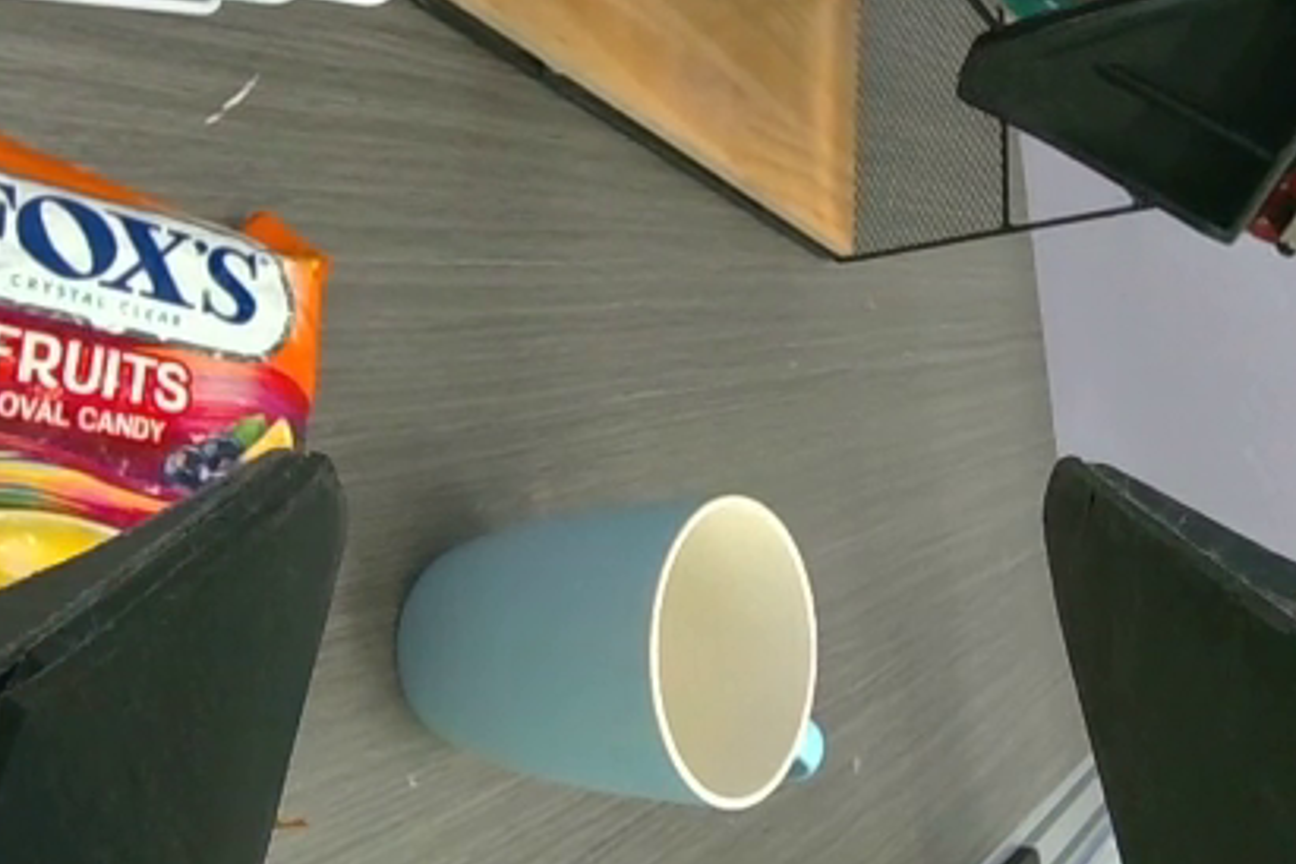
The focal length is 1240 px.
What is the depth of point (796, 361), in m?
0.58
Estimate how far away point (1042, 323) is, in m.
0.91
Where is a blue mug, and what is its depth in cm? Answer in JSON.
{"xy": [603, 651], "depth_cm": 30.8}
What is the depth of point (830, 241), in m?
0.60
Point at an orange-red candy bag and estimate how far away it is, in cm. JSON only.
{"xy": [1, 357], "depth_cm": 24.3}
